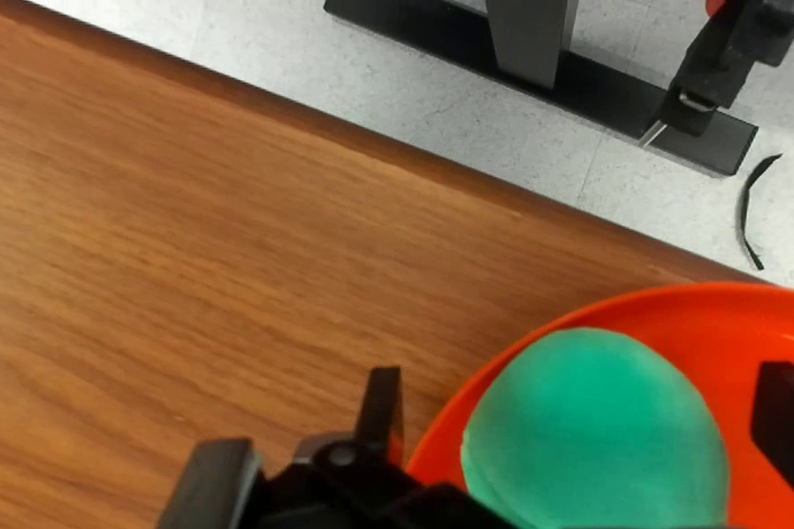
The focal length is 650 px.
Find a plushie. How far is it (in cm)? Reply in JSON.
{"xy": [597, 433], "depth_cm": 15.1}
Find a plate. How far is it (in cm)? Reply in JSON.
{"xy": [782, 319], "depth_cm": 18.7}
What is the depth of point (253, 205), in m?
0.21
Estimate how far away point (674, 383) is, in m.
0.16
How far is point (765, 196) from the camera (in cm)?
86.8
